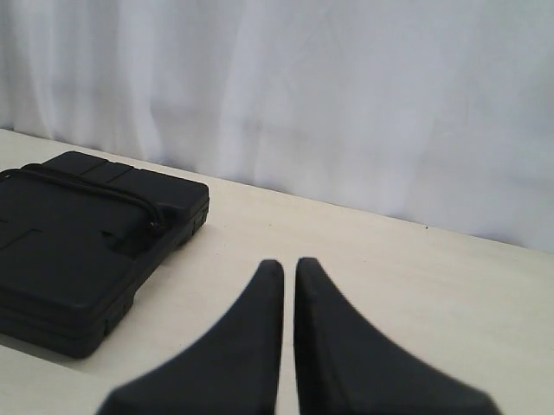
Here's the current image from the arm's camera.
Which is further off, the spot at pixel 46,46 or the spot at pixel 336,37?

spot at pixel 46,46

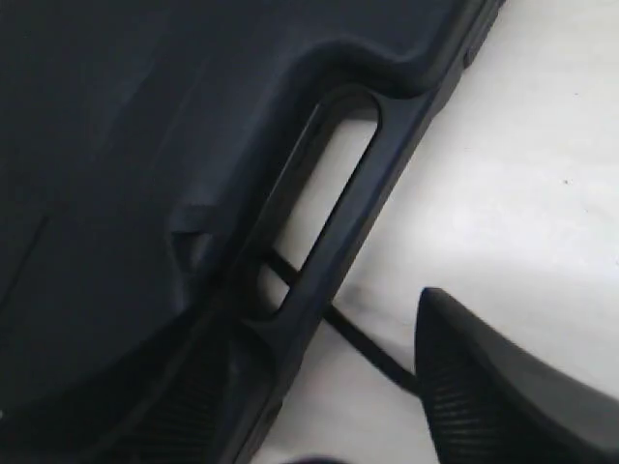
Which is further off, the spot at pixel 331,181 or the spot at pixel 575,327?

spot at pixel 331,181

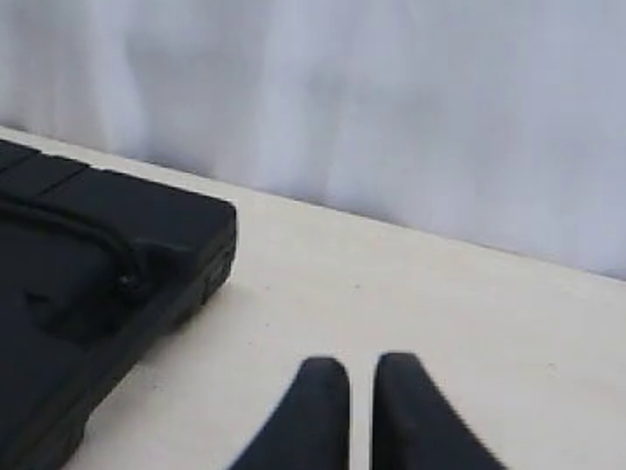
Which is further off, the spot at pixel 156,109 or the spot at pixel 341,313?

spot at pixel 156,109

